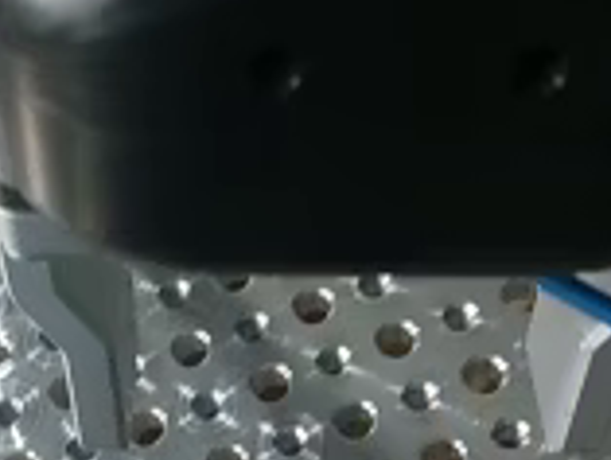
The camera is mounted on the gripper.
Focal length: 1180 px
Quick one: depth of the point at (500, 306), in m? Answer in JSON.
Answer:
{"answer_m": 0.251}
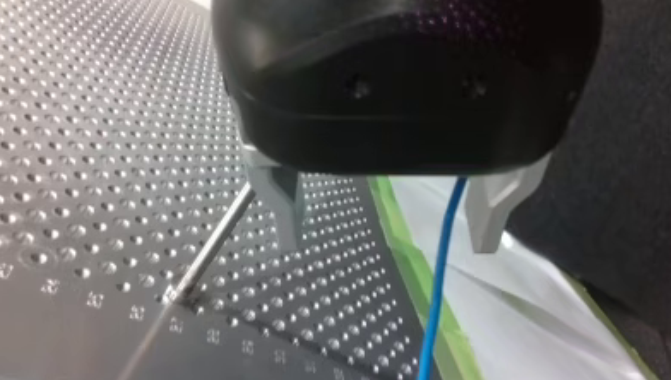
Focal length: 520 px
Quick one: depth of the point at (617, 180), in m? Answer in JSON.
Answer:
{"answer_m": 0.785}
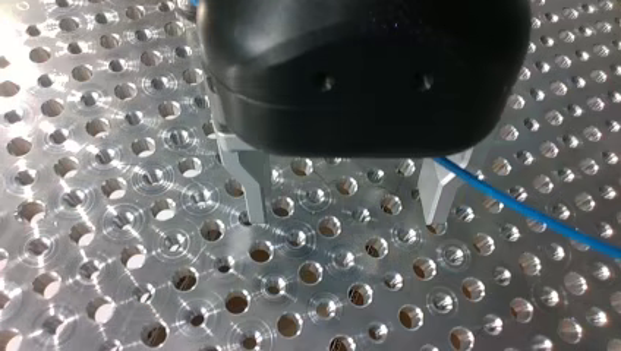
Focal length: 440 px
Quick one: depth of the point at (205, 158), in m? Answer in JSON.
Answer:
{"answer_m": 0.180}
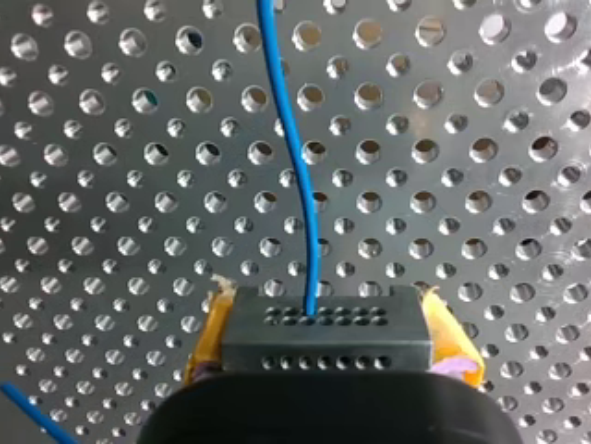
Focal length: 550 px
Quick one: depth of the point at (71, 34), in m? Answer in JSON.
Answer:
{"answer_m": 0.197}
